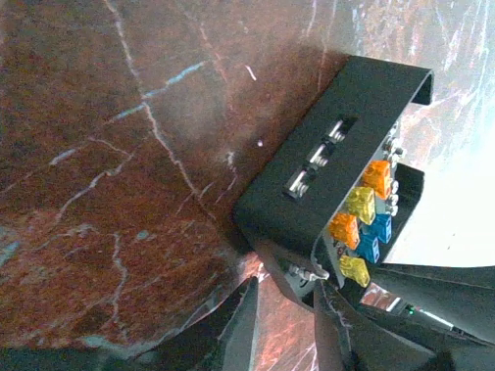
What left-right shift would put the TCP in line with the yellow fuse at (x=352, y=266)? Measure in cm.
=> right by 3.4 cm
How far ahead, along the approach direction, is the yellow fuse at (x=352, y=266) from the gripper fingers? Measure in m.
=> 0.012 m
